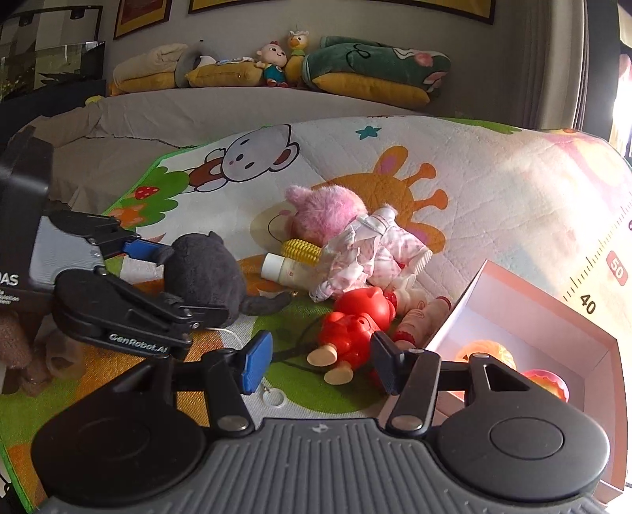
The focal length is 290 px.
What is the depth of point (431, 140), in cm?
42.1
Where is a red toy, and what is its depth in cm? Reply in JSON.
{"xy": [345, 334], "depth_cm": 21.1}
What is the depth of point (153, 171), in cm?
58.5
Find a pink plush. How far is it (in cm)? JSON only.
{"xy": [326, 209], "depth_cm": 33.3}
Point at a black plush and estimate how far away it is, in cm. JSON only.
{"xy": [202, 273], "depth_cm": 21.5}
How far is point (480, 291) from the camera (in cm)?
29.7
